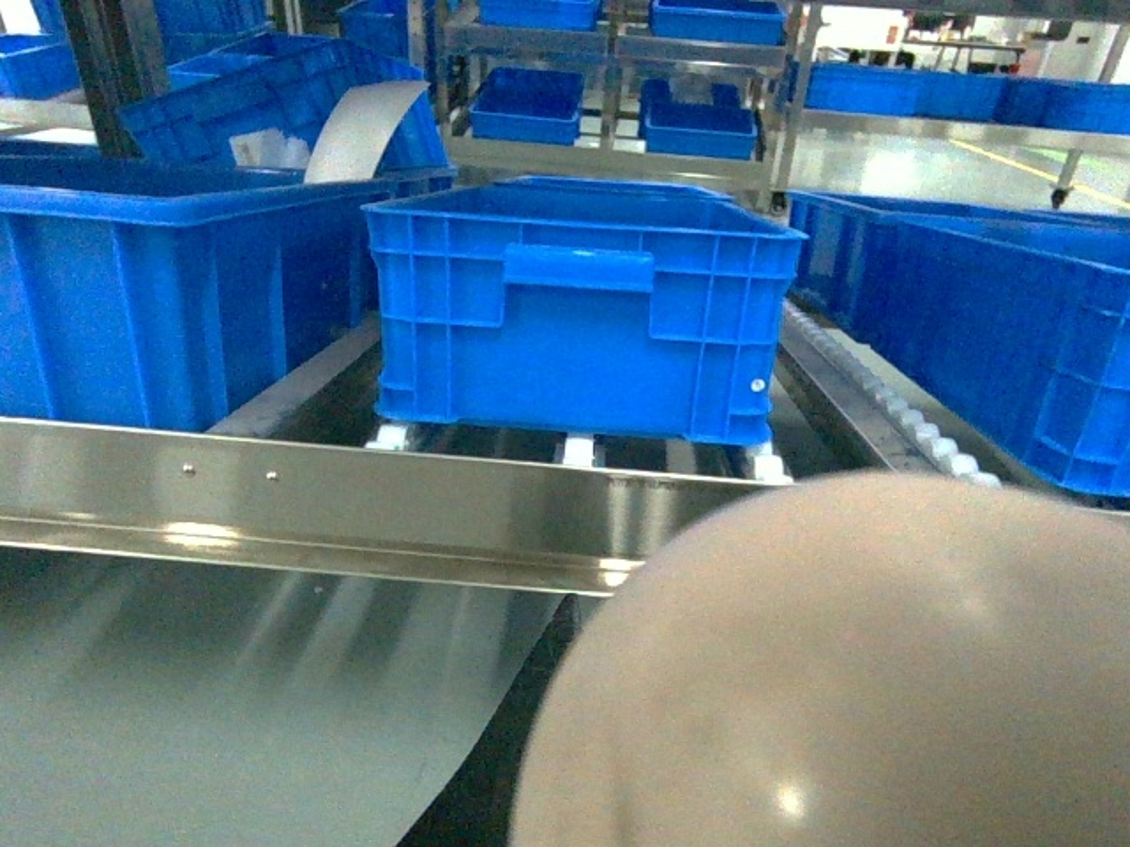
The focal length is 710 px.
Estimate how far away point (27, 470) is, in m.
0.463
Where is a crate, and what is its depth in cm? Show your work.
Position in the image: (551, 304)
Edges: (379, 291), (779, 320)
Size in pixels = sqrt((779 - 379)**2 + (320 - 291)**2) = 401 px
True size ~ 28.9 cm
Depth = focal length * true size / size in pixels = 710 * 28.9 / 401 = 51.2 cm
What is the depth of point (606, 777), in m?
0.068
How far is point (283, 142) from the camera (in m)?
0.872
